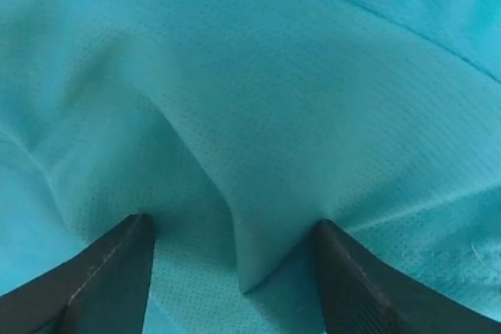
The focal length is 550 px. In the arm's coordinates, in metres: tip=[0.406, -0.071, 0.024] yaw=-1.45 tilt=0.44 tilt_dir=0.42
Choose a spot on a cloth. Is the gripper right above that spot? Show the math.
Cloth: at (240, 32)
Spot straight below the gripper: (229, 230)
Gap right in the image ≈ 0.002 m
Gap up in the image ≈ 0.053 m
Image right, in the arm's axes = (cos(yaw), sin(yaw)) = (cos(-1.45), sin(-1.45)) = (0.121, -0.993)
Image up, in the arm's axes = (-sin(yaw), cos(yaw)) = (0.993, 0.121)
Move = gap right * image right + gap up * image up = 0.002 * (0.121, -0.993) + 0.053 * (0.993, 0.121) = (0.053, 0.004) m
New position = tip + move = (0.406, -0.071) + (0.053, 0.004) = (0.459, -0.067) m
Length of the move = sqrt(0.053^2 + 0.004^2) = 0.053 m
Lined up (within 0.02 m)? 0.053 >= 0.02, so no
